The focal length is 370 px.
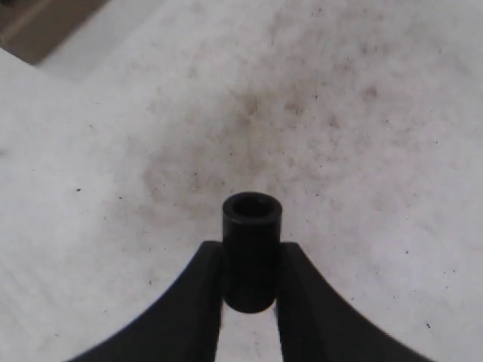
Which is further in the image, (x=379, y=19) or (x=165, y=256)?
(x=379, y=19)

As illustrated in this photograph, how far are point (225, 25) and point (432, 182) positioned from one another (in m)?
0.173

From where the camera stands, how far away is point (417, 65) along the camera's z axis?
0.847 feet

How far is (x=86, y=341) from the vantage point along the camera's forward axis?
219 millimetres

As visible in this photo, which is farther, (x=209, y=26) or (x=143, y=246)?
(x=209, y=26)

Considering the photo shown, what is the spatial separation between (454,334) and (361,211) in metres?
0.092

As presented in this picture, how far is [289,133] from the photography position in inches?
9.68

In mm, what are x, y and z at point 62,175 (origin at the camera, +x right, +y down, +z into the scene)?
(-112, 7, 234)

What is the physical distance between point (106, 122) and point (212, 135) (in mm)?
69

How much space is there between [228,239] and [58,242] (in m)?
0.160

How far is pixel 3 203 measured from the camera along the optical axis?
230mm

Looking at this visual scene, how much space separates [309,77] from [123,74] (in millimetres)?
125

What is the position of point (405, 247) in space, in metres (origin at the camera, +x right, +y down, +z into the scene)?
(0.103, 0.052, 0.237)

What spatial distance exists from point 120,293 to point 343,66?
0.205 m

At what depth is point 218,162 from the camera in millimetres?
240

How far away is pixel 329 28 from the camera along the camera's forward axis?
0.857ft

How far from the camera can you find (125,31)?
25.5cm

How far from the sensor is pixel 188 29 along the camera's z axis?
0.843ft

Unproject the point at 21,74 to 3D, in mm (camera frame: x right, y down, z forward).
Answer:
(-144, -59, 246)

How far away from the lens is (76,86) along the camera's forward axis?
0.807 ft

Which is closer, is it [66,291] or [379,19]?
[66,291]
